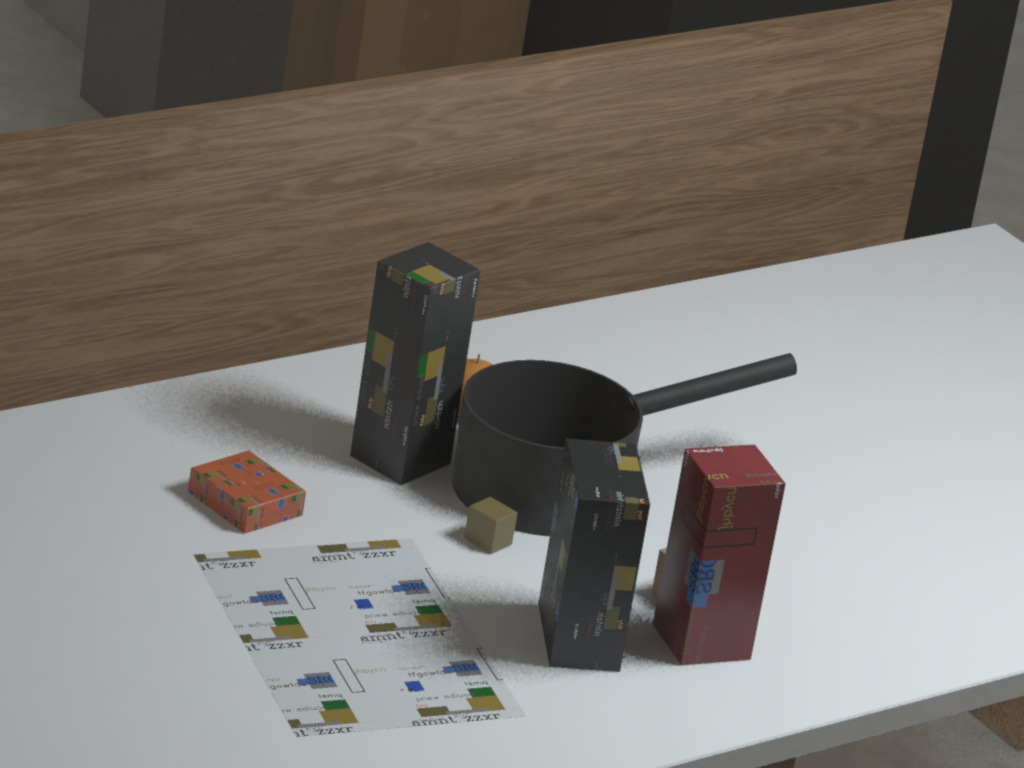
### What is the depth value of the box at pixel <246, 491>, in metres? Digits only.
3.92

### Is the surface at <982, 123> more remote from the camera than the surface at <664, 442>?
Yep

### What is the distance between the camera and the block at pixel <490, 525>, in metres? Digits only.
3.92

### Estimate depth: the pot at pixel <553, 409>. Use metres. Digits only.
4.10

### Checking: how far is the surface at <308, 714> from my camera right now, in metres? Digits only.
3.65

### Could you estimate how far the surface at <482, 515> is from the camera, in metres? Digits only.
3.92

